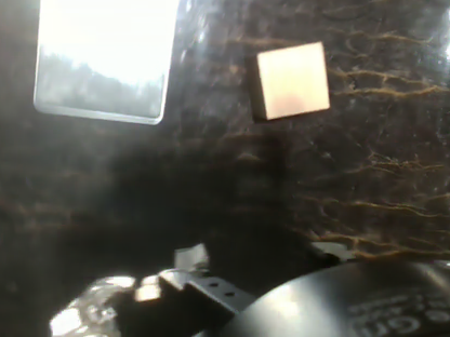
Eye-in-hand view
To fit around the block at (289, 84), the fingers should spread 5.5 centimetres.
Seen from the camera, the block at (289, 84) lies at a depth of 36.6 centimetres.
